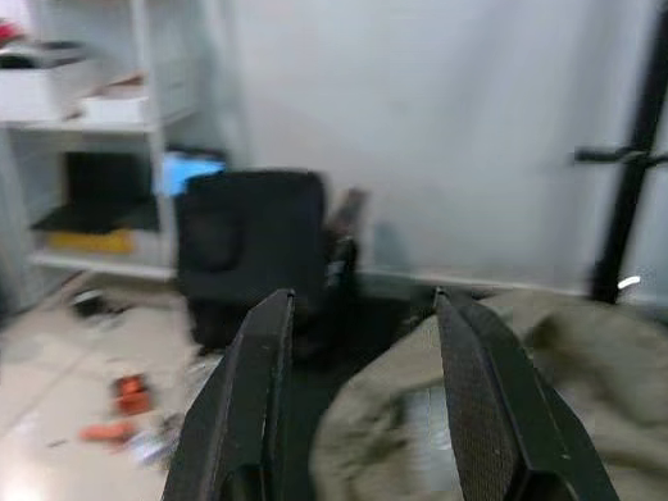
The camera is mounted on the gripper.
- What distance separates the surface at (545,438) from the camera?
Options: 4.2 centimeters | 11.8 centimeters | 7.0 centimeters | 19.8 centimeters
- 7.0 centimeters
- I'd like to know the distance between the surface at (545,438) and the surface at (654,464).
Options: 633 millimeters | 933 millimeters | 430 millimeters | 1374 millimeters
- 633 millimeters
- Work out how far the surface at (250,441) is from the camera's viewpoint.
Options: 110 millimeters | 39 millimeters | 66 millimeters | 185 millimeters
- 66 millimeters
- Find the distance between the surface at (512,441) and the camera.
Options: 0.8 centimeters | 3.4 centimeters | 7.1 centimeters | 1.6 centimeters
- 7.1 centimeters
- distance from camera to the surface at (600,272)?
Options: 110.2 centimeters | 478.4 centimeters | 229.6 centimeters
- 110.2 centimeters
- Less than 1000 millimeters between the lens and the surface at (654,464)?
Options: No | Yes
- Yes
